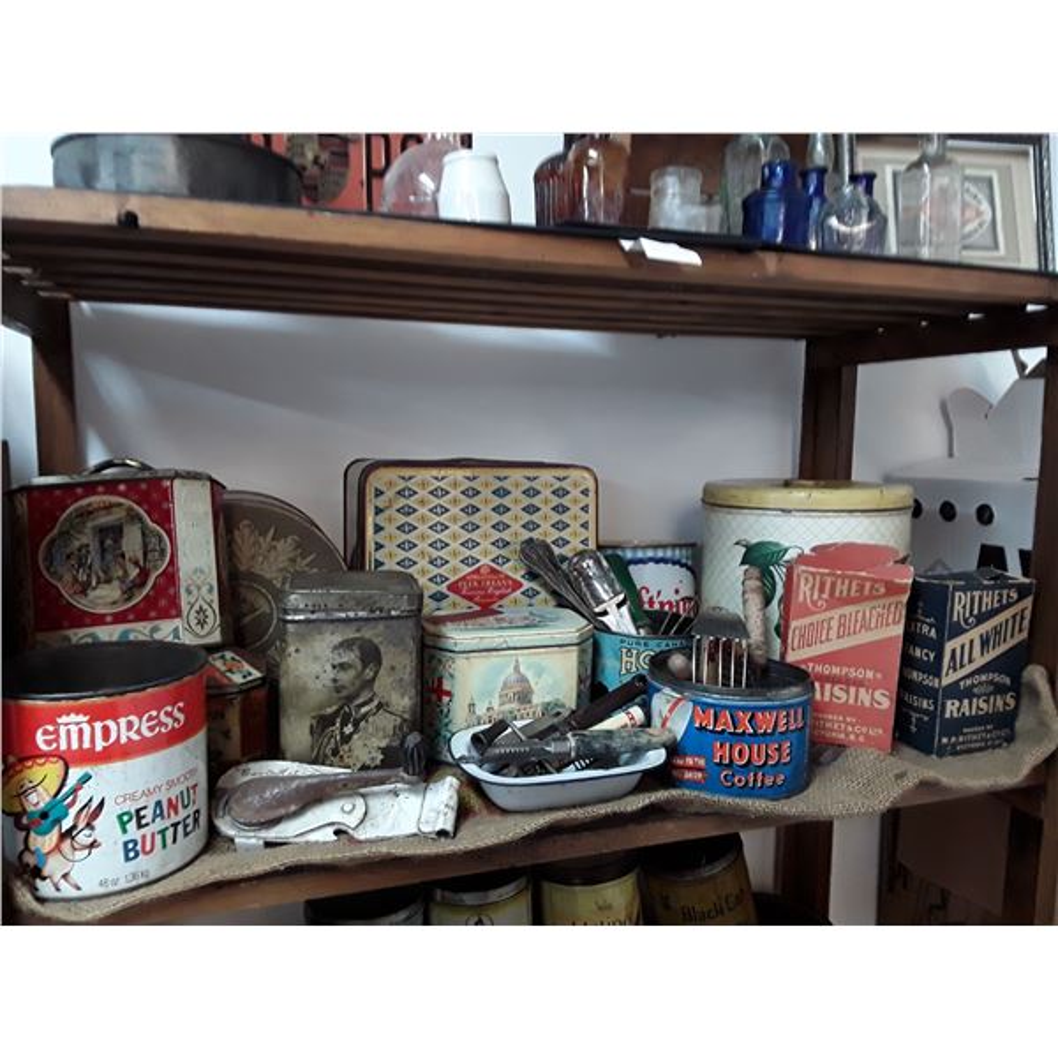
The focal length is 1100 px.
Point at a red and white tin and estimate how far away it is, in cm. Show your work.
Pixel: (120, 556)
Opposite edges: (14, 552), (226, 561)
Apparent span = √((226 − 14)² + (561 − 552)²) = 212 px
Physical span ≈ 16.9 cm
Distance from the camera = focal length × physical span / apparent span = 1100 × 16.9 / 212 = 87.7 cm
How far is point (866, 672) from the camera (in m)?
0.964
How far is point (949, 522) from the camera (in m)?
1.248
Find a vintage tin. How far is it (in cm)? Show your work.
Pixel: (466, 526)
Opposite edges: (346, 524), (595, 526)
Apparent span = √((595 − 346)² + (526 − 524)²) = 249 px
Physical span ≈ 23.4 cm
Distance from the camera = focal length × physical span / apparent span = 1100 × 23.4 / 249 = 103.4 cm
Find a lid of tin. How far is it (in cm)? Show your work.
Pixel: (808, 494)
Opposite edges: (702, 492), (914, 498)
Apparent span = √((914 − 702)² + (498 − 492)²) = 212 px
Physical span ≈ 19.4 cm
Distance from the camera = focal length × physical span / apparent span = 1100 × 19.4 / 212 = 100.7 cm
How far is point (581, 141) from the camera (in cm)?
103.6
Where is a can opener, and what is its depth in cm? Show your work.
Pixel: (341, 810)
Opposite edges: (212, 808), (457, 810)
Apparent span = √((457 − 212)² + (810 − 808)²) = 245 px
Physical span ≈ 18.3 cm
Distance from the camera = focal length × physical span / apparent span = 1100 × 18.3 / 245 = 82.2 cm
